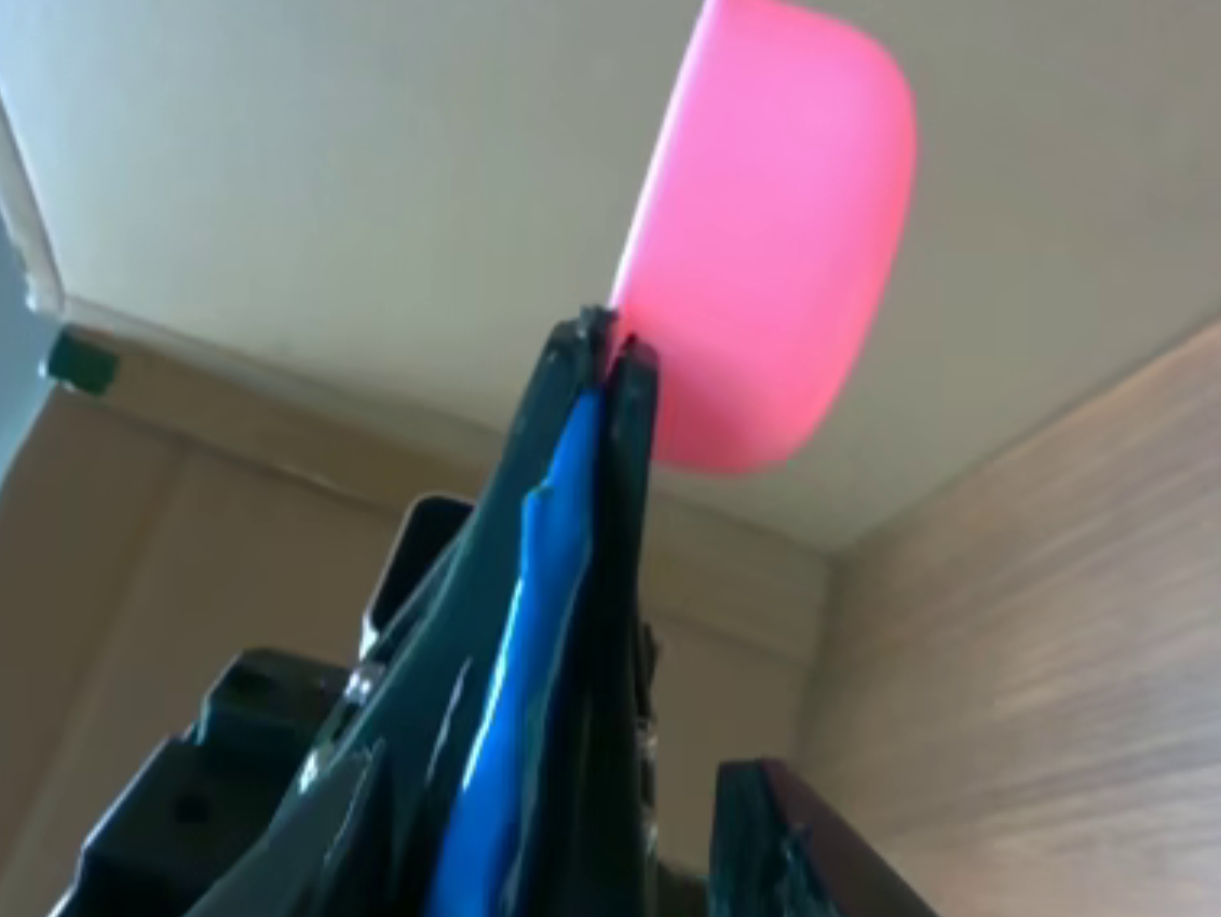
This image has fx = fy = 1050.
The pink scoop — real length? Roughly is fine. 6 cm or so.
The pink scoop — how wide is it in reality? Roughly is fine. Something like 3 cm.
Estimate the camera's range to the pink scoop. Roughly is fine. I'd estimate 13 cm.
